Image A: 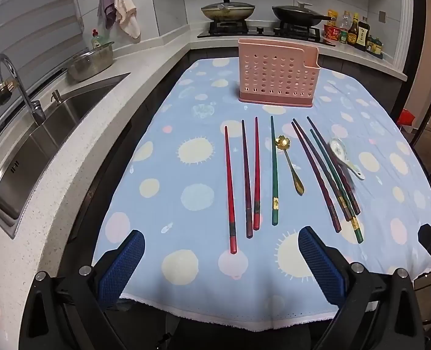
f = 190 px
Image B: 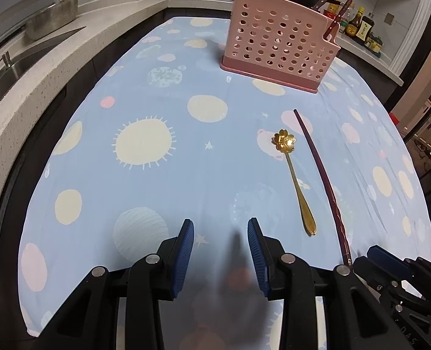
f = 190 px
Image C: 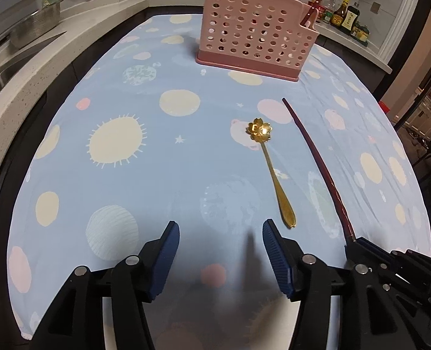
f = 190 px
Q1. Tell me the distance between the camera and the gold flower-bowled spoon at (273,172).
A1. about 17.8 centimeters

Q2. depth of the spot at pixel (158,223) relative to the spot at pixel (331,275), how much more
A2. about 7.3 centimeters

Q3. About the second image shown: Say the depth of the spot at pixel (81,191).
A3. about 14.6 centimeters

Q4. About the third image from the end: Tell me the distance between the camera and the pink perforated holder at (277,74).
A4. about 34.5 centimeters

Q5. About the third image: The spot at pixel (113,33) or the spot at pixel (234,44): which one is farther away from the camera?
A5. the spot at pixel (113,33)

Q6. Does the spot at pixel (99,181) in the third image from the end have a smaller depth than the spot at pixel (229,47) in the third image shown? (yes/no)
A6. no

